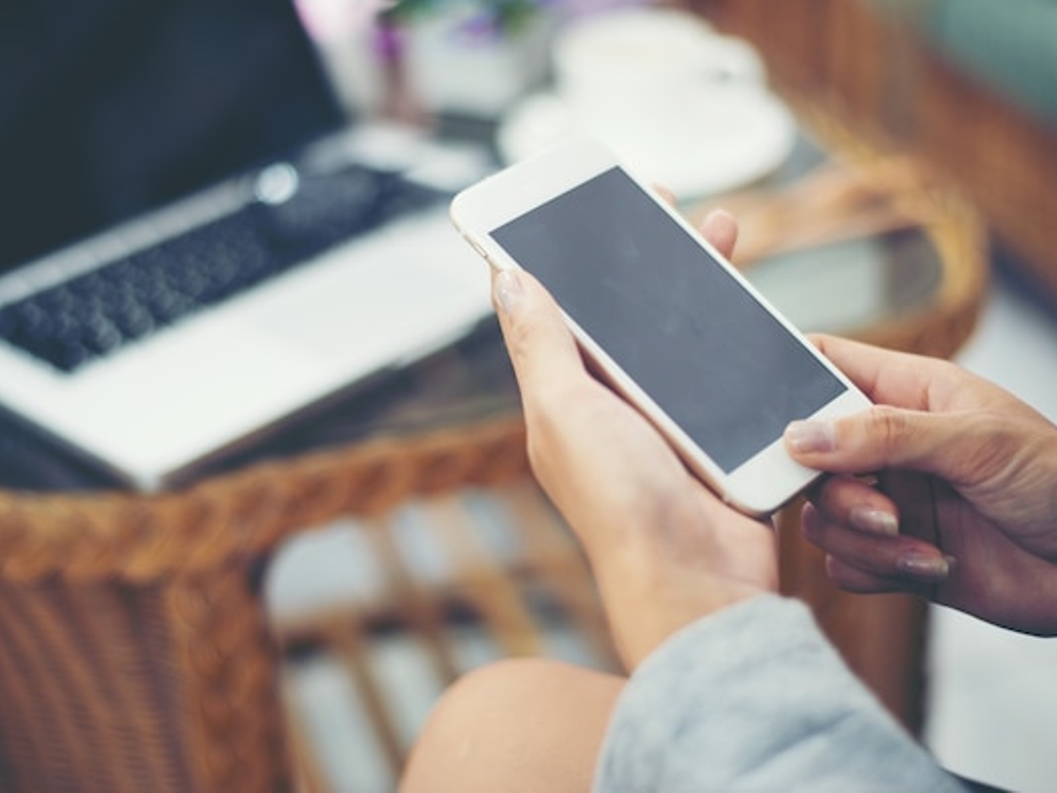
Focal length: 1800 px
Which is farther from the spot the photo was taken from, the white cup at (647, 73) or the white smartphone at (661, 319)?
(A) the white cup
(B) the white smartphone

(A)

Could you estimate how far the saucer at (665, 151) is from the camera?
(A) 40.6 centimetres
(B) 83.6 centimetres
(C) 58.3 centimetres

(B)

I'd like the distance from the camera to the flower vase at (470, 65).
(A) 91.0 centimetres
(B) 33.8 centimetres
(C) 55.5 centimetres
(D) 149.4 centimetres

(A)

